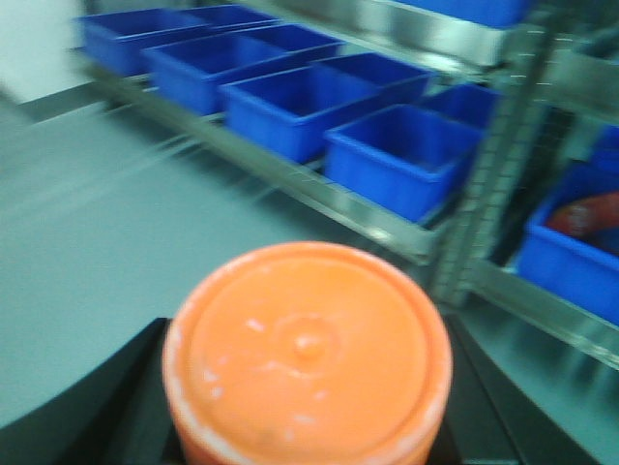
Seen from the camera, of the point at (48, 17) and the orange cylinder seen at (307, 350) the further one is the point at (48, 17).
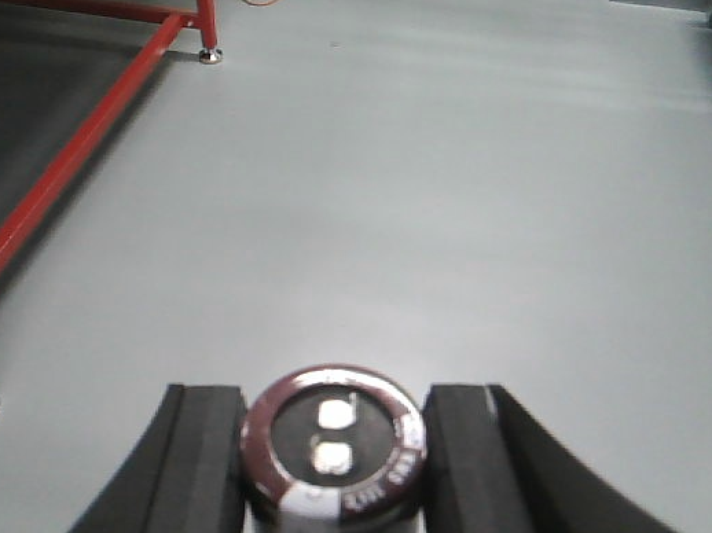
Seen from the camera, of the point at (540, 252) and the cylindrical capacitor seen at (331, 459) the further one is the point at (540, 252).
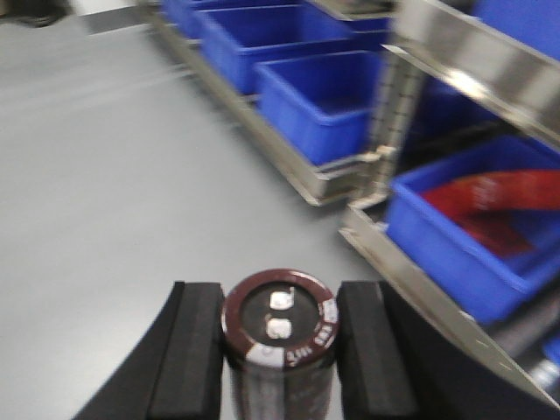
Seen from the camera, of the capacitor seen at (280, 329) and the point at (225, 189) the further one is the point at (225, 189).
